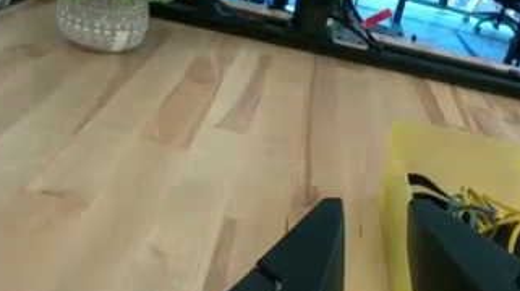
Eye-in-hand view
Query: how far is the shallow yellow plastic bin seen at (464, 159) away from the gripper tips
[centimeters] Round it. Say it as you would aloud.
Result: thirty-four centimetres
